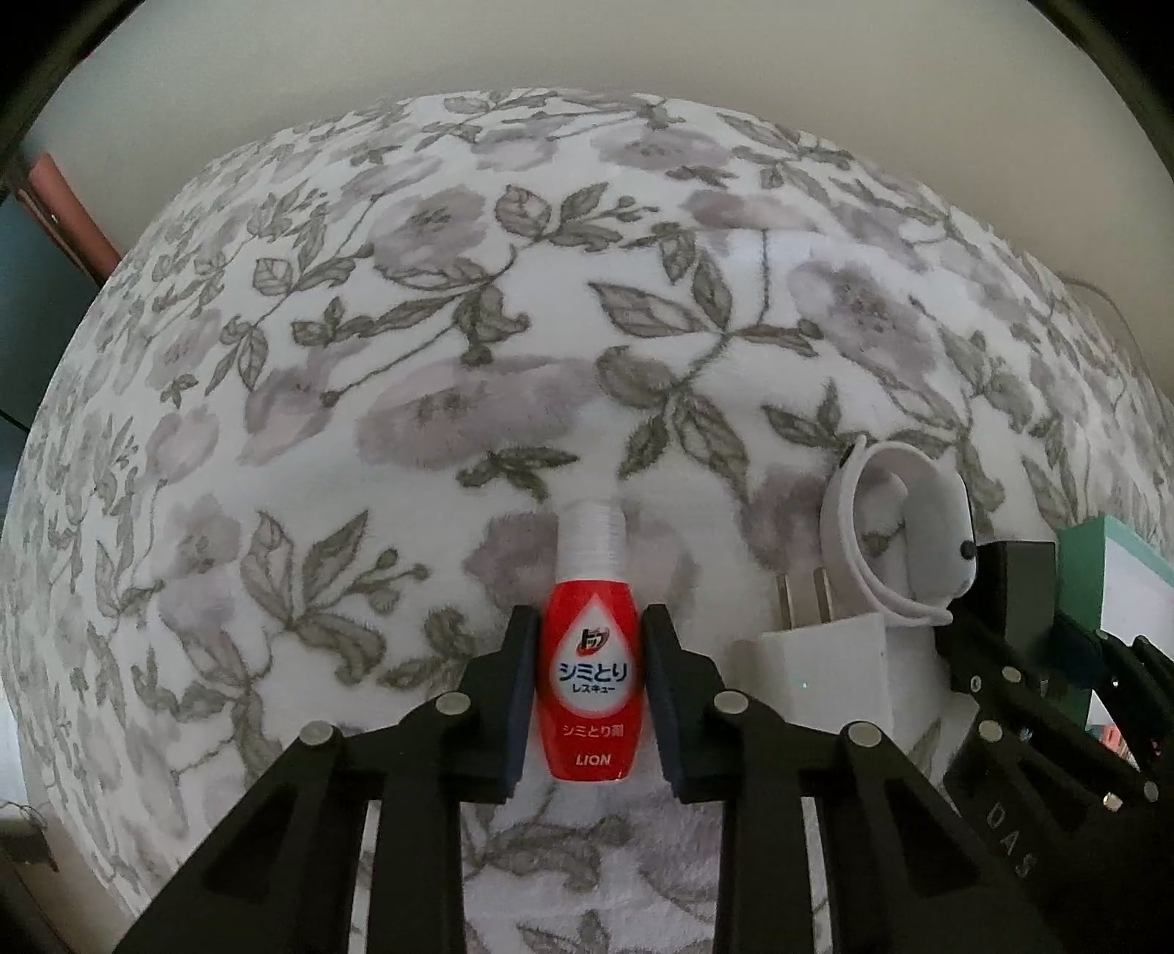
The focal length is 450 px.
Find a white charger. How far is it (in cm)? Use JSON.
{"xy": [815, 672], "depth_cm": 9.6}
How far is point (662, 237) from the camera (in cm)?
17.1
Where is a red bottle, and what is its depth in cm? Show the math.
Position in the image: (588, 678)
Endpoints: (540, 642), (638, 640)
Apparent size = √((638 − 540)² + (642 − 640)²) = 98 px
Actual size ≈ 2.4 cm
Distance = focal length × actual size ÷ apparent size = 450 × 2.4 ÷ 98 = 11.0 cm
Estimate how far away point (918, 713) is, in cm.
11.1
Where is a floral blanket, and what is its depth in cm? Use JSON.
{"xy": [456, 410], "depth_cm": 13.6}
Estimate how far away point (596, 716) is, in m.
0.098
